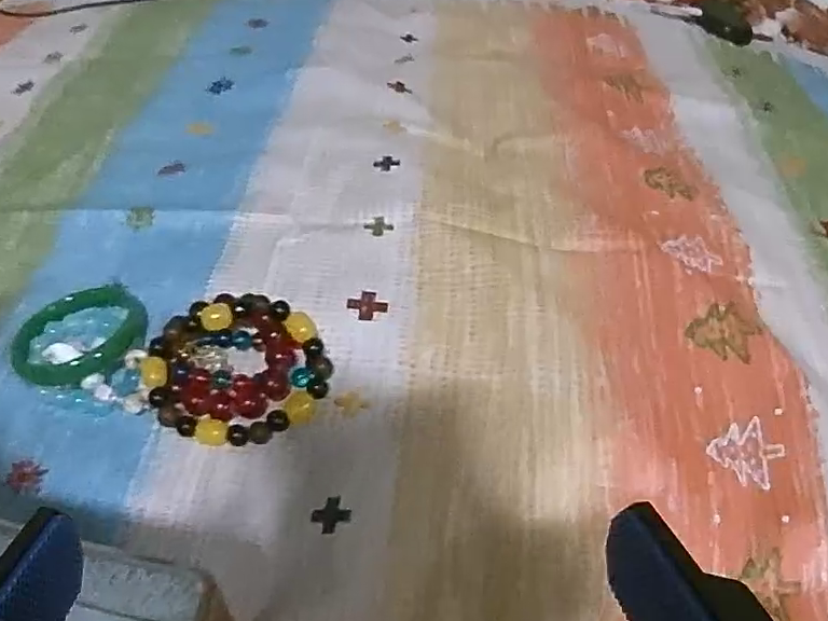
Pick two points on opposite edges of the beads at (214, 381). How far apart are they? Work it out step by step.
Actual span ≈ 8.2 cm
Edge pixels: (156, 415), (313, 324)
Span in pixels = sqrt((313 - 156)^2 + (415 - 324)^2) = 181 px
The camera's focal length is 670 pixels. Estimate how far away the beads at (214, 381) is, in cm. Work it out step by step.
Depth = focal length * actual span / span in pixels = 670 * 8.2 / 181 = 30.4 cm
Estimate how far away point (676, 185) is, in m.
0.40
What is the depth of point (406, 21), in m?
0.57
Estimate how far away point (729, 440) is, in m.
0.27
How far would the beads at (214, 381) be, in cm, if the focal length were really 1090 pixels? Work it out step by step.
Depth = focal length * actual span / span in pixels = 1090 * 8.2 / 181 = 49.4 cm
